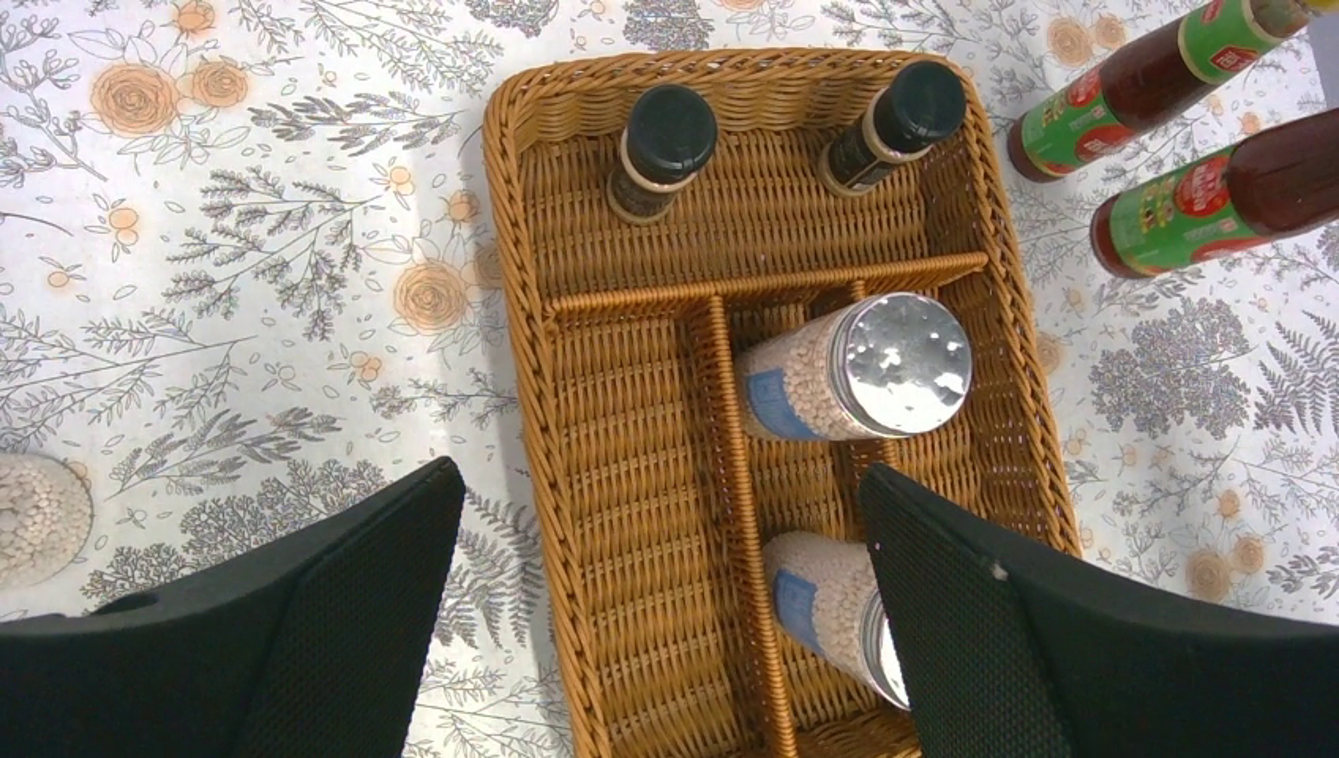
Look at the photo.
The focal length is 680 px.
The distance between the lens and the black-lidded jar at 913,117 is 33 centimeters.
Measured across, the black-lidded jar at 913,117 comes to 4 centimeters.
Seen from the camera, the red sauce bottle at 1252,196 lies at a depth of 32 centimeters.
